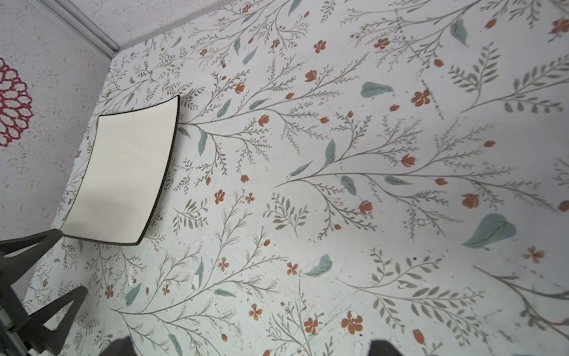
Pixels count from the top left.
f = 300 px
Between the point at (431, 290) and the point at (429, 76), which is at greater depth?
the point at (429, 76)
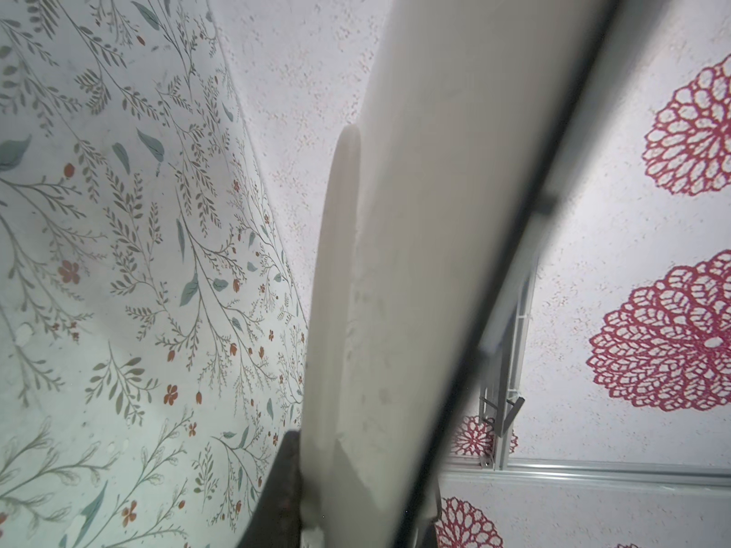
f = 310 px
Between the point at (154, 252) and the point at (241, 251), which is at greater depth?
the point at (241, 251)
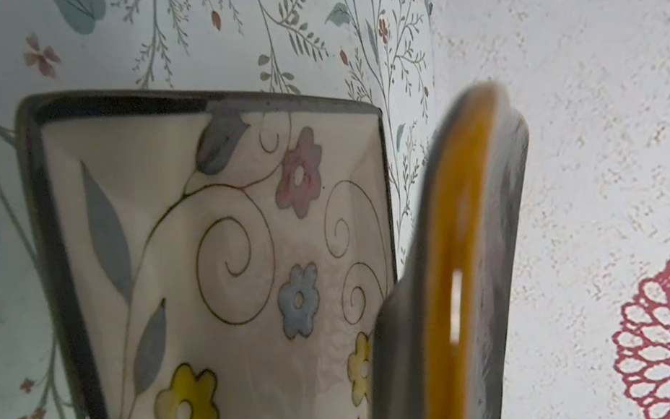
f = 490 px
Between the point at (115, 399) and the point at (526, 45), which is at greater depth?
the point at (526, 45)
